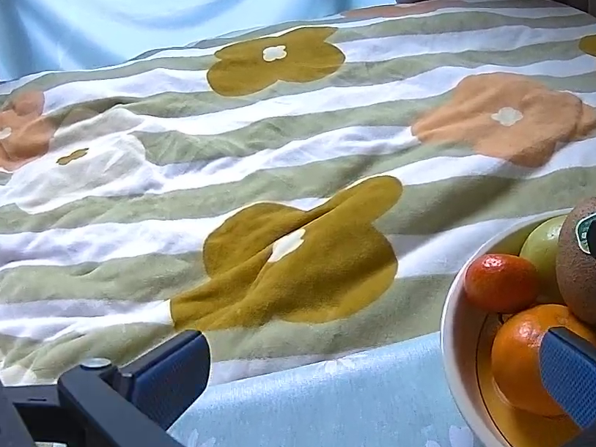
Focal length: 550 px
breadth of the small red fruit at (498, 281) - 4 centimeters.
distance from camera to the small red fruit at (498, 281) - 26 centimeters.
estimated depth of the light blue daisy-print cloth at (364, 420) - 26 centimeters.
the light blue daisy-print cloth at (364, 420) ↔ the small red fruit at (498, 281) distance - 10 centimeters.
